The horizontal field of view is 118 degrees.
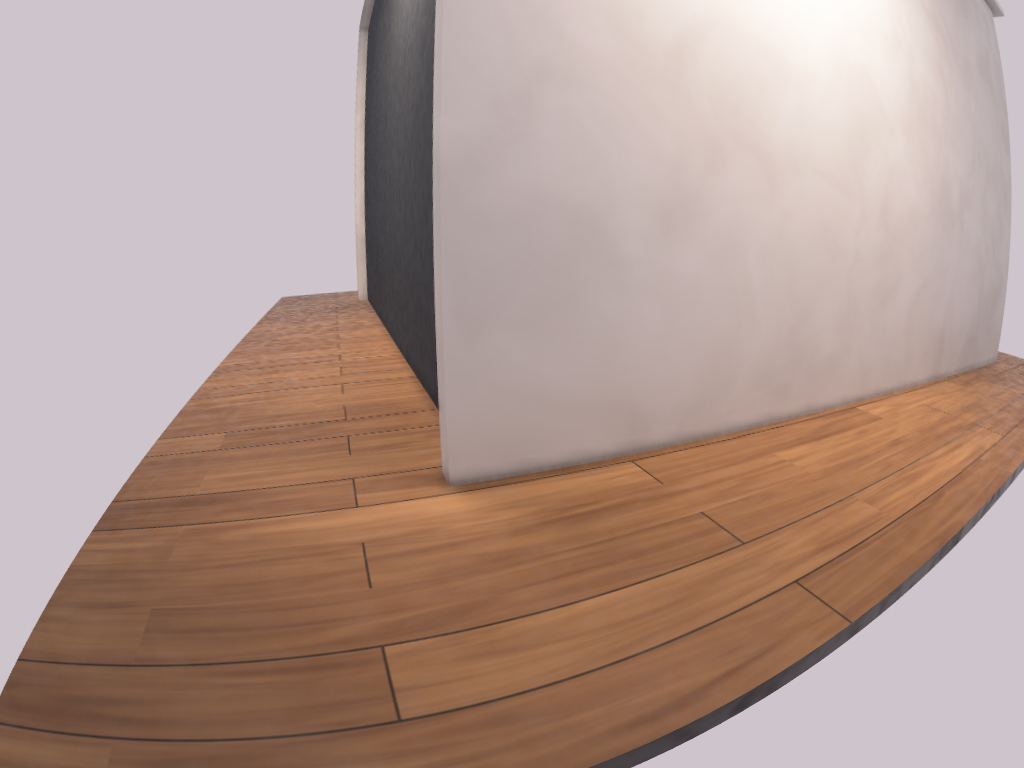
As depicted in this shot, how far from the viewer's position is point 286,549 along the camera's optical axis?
77.9 cm

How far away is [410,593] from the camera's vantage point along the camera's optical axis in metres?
0.69

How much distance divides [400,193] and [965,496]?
7.095 feet

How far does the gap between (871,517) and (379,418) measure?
51.06 inches

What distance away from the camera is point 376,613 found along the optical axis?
64.6cm

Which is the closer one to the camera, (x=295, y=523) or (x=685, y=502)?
(x=295, y=523)

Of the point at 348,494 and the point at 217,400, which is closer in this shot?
the point at 348,494

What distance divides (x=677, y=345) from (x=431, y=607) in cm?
81.2

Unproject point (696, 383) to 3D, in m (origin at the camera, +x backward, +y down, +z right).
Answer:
(-1.191, -0.001, 0.465)

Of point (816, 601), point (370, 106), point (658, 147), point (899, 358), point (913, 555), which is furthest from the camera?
point (370, 106)

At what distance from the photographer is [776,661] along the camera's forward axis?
1.710ft

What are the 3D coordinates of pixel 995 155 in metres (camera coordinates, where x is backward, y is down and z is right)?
(-1.717, -1.371, 2.900)

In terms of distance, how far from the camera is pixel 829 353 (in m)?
1.38

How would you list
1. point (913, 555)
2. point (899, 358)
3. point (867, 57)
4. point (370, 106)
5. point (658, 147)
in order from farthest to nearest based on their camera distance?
point (370, 106) → point (899, 358) → point (867, 57) → point (658, 147) → point (913, 555)

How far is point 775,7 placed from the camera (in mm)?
980

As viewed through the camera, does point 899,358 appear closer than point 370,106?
Yes

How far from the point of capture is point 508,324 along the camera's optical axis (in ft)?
3.20

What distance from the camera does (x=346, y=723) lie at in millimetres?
454

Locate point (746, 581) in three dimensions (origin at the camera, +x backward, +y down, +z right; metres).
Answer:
(-0.692, 0.317, 0.377)

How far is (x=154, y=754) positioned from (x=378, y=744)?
0.28 meters

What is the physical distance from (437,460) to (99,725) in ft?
2.94

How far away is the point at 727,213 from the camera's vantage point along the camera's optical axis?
3.578 ft

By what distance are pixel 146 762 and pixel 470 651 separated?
444 mm
